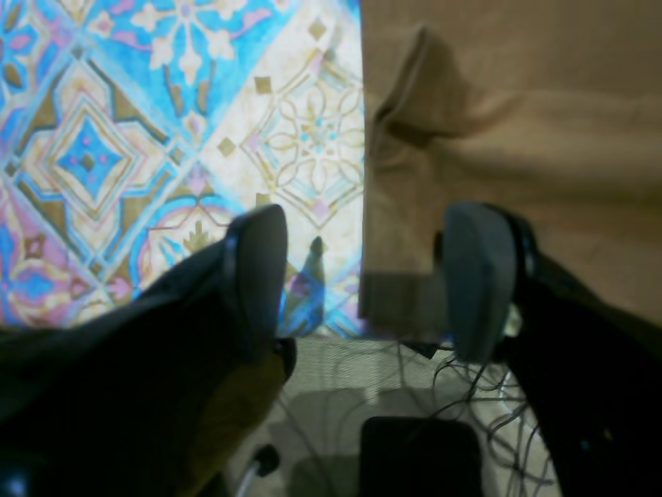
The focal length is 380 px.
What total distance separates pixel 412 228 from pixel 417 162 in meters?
0.029

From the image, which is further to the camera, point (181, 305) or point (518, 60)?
point (518, 60)

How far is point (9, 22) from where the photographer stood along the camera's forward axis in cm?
22.0

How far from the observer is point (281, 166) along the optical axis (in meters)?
0.180

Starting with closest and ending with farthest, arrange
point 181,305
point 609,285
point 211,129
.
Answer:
point 181,305, point 609,285, point 211,129

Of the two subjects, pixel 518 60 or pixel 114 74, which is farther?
pixel 114 74

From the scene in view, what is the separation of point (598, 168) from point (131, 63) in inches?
8.66

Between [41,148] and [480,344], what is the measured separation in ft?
0.807

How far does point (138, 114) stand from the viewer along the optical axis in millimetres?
200

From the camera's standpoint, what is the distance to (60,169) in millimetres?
218

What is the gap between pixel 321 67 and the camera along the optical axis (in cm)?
16.8

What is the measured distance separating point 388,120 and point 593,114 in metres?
0.082

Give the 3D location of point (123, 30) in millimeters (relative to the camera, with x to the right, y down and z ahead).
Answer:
(-101, -107, 198)

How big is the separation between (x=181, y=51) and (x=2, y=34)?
4.41 inches

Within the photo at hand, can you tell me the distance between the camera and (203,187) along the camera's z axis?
194mm

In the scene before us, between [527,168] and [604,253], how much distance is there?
0.152ft

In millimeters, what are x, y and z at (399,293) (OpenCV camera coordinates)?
(31, 20, 165)

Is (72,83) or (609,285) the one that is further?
(72,83)

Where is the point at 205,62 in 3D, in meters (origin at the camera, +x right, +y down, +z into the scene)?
(-0.058, -0.088, 0.186)

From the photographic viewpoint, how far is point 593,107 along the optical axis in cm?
13.5

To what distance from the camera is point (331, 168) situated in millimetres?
172

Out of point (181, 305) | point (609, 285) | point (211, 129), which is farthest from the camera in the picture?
point (211, 129)

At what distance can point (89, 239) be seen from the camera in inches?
8.54
